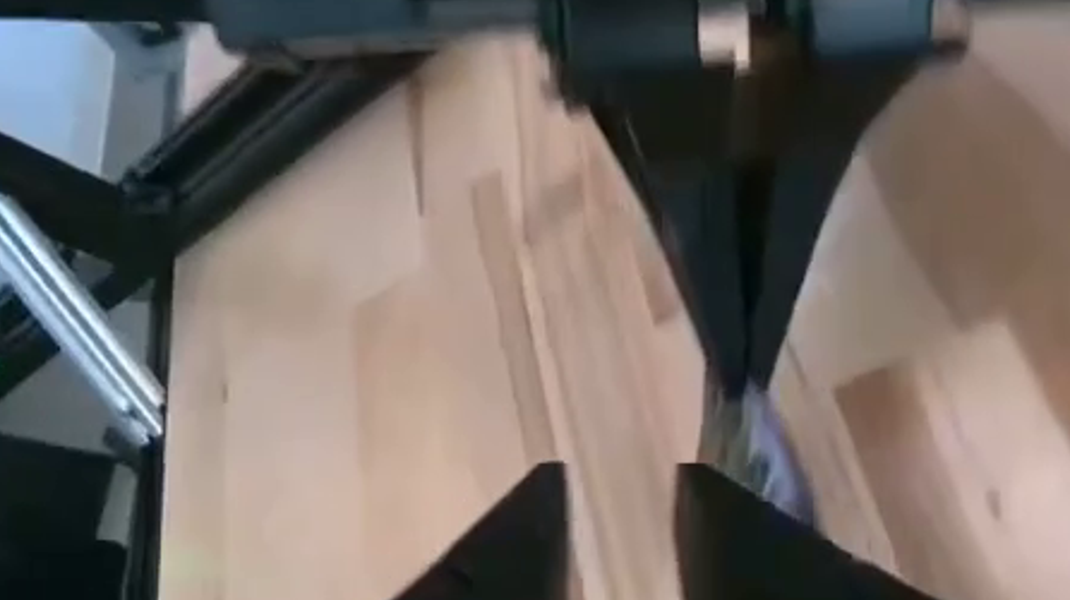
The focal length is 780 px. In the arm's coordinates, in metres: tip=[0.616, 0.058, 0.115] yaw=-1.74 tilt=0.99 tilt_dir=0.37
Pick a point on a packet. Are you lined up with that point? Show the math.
Packet: pixel (749, 440)
Spot straight below the gripper: (874, 588)
Gap right in the picture ≈ -0.009 m
Gap up in the picture ≈ 0.027 m
Picture right, in the arm's axes = (cos(yaw), sin(yaw)) = (cos(-1.74), sin(-1.74)) = (-0.168, -0.986)
Picture up, in the arm's axes = (-sin(yaw), cos(yaw)) = (0.986, -0.168)
Move = gap right × picture right + gap up × picture up = -0.009 × (-0.168, -0.986) + 0.027 × (0.986, -0.168) = (0.028, 0.004) m
Goal = tip + move = (0.616, 0.058) + (0.028, 0.004) = (0.644, 0.062) m
Distance to move = √(0.028² + 0.004²) = 0.028 m
Lined up (within 0.02 m)? 0.028 ≥ 0.02, so no
